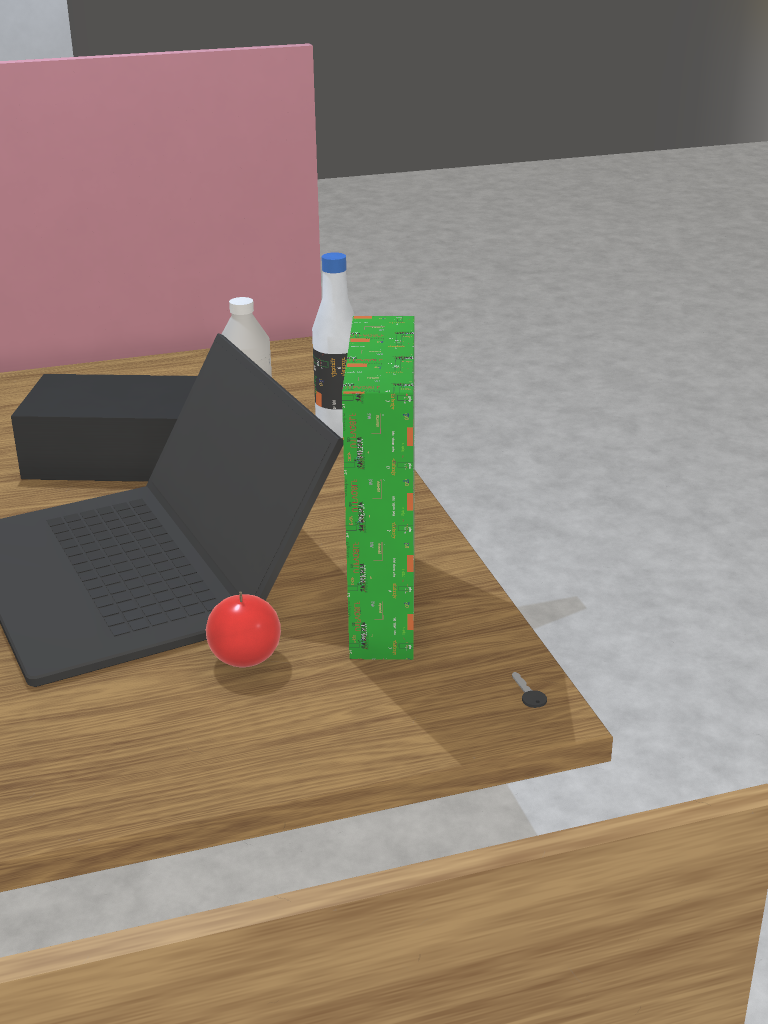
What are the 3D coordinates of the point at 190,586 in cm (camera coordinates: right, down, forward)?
(-19.8, 7.6, 131.9)

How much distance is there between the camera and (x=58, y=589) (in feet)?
4.33

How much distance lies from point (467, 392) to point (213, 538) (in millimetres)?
2301

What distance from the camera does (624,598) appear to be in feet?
8.66

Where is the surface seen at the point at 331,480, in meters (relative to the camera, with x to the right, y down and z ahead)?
(-0.063, -0.038, 1.556)

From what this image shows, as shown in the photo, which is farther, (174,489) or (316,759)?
(174,489)

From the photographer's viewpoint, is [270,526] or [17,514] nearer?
[270,526]

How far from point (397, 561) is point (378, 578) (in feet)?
0.08

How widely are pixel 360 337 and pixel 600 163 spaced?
5063 millimetres

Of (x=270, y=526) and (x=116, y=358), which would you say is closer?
(x=270, y=526)

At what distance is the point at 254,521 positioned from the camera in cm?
130.6

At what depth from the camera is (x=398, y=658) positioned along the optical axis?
1221 millimetres

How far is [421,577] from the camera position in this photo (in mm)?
1355

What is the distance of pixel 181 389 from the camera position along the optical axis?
1592 mm

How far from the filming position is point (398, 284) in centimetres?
443.9

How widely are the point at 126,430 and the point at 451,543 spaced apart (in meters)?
0.41

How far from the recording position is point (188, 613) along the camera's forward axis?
1.27 m
